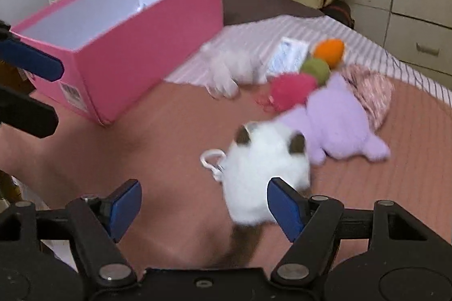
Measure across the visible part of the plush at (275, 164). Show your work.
True span ≈ 7.2 cm
Edges: (223, 193), (304, 149)
Apparent span = sqrt((304 - 223)^2 + (193 - 149)^2) = 92 px
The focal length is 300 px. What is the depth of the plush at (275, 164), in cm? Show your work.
Depth = focal length * true span / apparent span = 300 * 7.2 / 92 = 23.5 cm
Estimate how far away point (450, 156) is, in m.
0.266
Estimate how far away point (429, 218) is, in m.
0.219
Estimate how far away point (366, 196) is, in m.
0.250
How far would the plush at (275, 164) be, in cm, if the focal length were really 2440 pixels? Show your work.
Depth = focal length * true span / apparent span = 2440 * 7.2 / 92 = 191.0 cm
